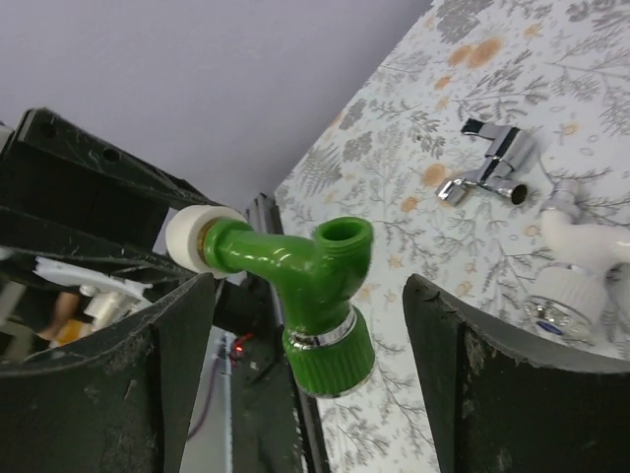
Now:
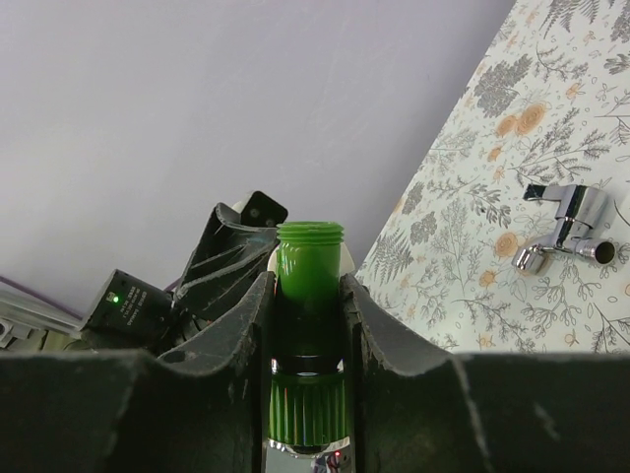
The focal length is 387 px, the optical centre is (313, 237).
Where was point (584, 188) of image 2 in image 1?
[517, 131]
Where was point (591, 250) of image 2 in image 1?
[508, 191]
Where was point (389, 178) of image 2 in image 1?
[332, 89]
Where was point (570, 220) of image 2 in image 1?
[497, 159]
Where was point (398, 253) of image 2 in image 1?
[327, 168]
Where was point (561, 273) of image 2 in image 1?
[476, 208]
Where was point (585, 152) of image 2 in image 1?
[526, 96]
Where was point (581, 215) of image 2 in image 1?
[508, 156]
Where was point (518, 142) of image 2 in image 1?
[467, 75]
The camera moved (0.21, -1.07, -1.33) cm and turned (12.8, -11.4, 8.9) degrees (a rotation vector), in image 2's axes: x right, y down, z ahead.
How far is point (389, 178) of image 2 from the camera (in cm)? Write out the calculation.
In image 1: (332, 89)
Lens distortion: small
Without the rotation = (332, 89) rotated by (-12.8, 11.4, -8.9) degrees = (391, 172)
Disparity in y = 172 - 178 = -6 px, too small to triangulate
Estimated depth ≈ 74.2 cm
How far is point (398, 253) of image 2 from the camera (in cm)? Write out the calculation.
In image 1: (327, 168)
Lens distortion: small
Without the rotation = (327, 168) rotated by (-12.8, 11.4, -8.9) degrees = (401, 247)
Disparity in y = 247 - 253 = -6 px, too small to triangulate
Estimated depth ≈ 61.0 cm
